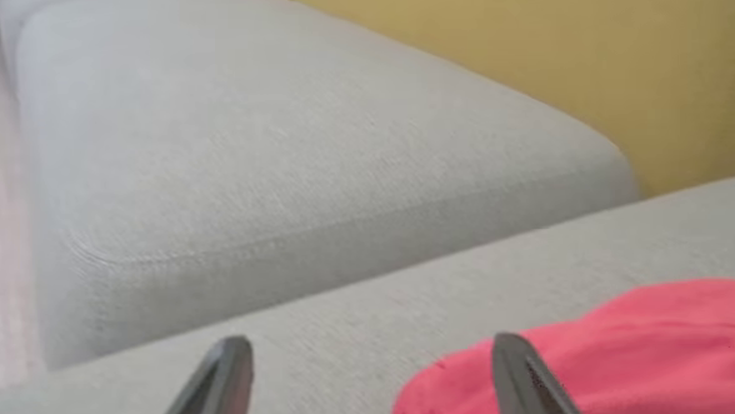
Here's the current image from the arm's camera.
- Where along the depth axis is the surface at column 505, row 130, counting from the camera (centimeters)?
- I'd estimate 60.5 cm.
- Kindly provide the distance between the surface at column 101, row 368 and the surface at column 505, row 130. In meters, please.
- Somewhere around 0.448 m.
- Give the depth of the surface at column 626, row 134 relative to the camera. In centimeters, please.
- I'd say 71.2 cm.
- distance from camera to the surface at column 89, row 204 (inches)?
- About 18.9 in.
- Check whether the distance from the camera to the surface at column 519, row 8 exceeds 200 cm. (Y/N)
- N.
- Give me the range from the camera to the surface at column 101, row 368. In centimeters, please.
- I'd estimate 26.2 cm.
